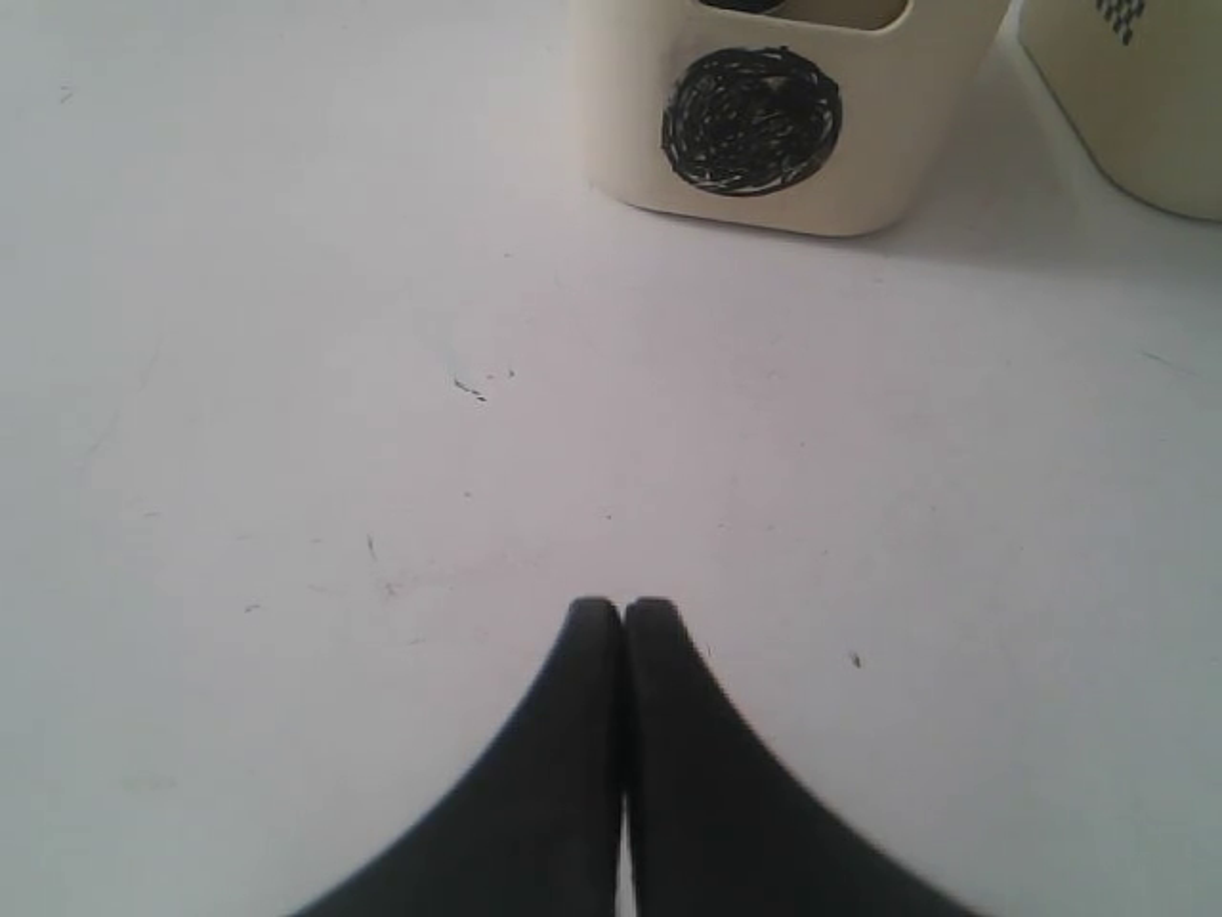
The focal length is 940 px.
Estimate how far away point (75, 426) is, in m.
0.251
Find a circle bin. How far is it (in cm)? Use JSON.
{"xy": [783, 115], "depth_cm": 26.8}
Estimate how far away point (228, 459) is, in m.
0.247
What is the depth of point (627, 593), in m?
0.228
